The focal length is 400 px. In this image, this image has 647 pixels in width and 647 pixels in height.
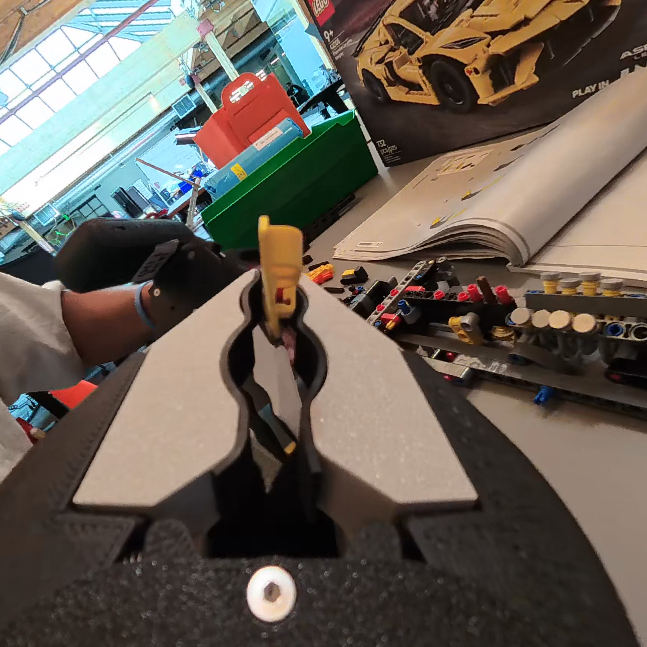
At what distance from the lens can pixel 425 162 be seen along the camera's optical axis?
1.838 feet

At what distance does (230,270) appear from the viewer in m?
0.266

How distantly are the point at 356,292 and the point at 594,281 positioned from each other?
165mm

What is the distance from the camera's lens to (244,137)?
1.421 m

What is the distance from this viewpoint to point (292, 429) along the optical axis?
0.241m

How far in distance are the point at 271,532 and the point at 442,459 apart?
0.568ft

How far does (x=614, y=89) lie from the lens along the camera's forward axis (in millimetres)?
327

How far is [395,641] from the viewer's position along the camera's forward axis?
4.8cm

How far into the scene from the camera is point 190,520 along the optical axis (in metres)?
0.066

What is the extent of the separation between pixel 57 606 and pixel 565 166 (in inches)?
13.24

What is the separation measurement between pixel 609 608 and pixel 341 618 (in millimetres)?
35

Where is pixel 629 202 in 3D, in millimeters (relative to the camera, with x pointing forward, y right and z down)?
(269, 183, -74)

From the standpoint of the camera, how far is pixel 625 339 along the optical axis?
16.9 centimetres

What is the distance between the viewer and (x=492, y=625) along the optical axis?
50 mm

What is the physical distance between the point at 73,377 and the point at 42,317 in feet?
0.250

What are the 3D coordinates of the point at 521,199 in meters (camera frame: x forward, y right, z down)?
(0.278, 0.125, -0.081)

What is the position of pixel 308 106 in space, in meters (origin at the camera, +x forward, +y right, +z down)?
(1.663, -0.080, -0.905)

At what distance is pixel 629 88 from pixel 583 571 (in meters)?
0.375
